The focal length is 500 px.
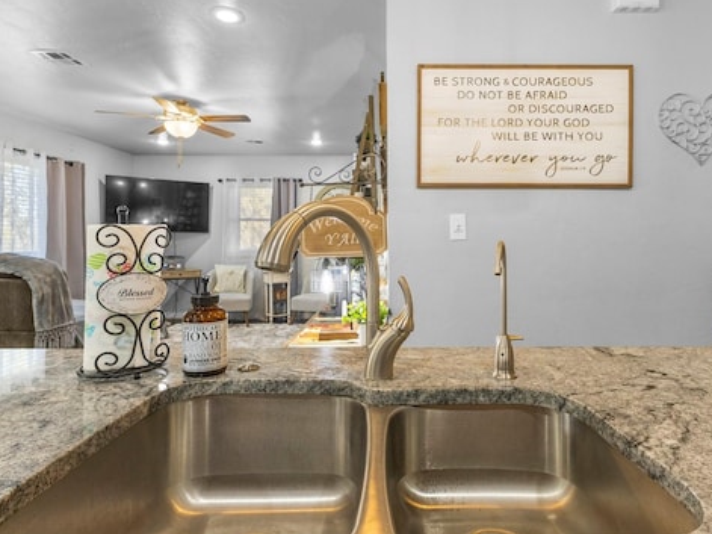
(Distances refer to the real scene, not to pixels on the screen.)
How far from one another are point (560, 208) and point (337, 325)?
55.7 inches

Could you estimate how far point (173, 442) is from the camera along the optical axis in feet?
2.93

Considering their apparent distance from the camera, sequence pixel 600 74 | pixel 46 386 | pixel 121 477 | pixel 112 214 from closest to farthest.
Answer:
pixel 121 477 < pixel 46 386 < pixel 600 74 < pixel 112 214

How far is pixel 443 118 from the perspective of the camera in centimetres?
210

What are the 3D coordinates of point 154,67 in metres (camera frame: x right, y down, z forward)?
(-1.39, -1.39, 3.54)

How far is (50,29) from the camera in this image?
9.65 feet

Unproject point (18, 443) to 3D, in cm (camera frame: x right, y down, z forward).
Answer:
(-43, 22, 67)

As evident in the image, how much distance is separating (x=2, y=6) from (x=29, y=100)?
208 cm

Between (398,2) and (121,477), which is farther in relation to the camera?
(398,2)

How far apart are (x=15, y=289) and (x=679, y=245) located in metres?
4.04

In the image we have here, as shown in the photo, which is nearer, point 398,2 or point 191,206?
point 398,2

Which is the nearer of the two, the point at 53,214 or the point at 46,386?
the point at 46,386

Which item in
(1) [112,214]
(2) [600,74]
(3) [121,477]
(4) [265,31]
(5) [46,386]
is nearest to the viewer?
(3) [121,477]

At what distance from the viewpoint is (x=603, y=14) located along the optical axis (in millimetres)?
2047

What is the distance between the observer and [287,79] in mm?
3787

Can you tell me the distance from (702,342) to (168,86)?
3.91 meters

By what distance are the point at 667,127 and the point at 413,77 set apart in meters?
1.10

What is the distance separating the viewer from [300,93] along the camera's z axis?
412 cm

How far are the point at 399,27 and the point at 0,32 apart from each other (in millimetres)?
2454

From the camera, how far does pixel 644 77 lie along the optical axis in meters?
2.04

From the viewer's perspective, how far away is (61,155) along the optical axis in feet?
19.0

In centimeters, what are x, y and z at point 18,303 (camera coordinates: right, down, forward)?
(-233, 25, 363)

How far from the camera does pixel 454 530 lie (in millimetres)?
803
